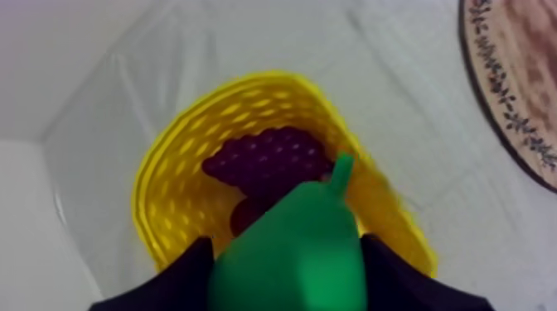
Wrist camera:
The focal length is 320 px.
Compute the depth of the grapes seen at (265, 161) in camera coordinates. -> It's roughly 0.284 metres from the lens.
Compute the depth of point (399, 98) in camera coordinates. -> It's roughly 0.296 metres from the lens.
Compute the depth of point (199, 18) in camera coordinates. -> It's roughly 0.361 metres from the lens.
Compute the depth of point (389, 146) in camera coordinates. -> It's roughly 0.300 metres from the lens.
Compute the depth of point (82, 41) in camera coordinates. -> It's roughly 0.362 metres from the lens.
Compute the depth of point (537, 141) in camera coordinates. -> It's roughly 0.246 metres from the lens.
